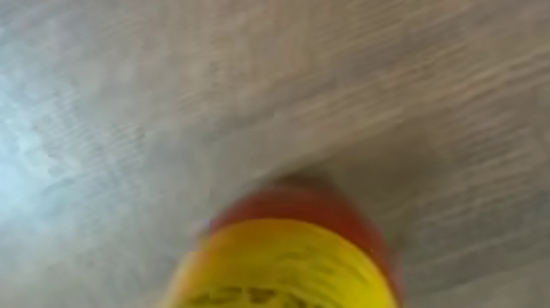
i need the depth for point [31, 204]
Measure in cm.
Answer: 21.8
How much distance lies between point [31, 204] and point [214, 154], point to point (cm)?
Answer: 6.7
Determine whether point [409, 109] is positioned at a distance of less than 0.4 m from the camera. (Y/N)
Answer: Y
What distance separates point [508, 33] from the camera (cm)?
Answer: 18.6
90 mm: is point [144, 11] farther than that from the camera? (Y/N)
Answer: Y
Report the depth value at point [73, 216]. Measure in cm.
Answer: 21.7
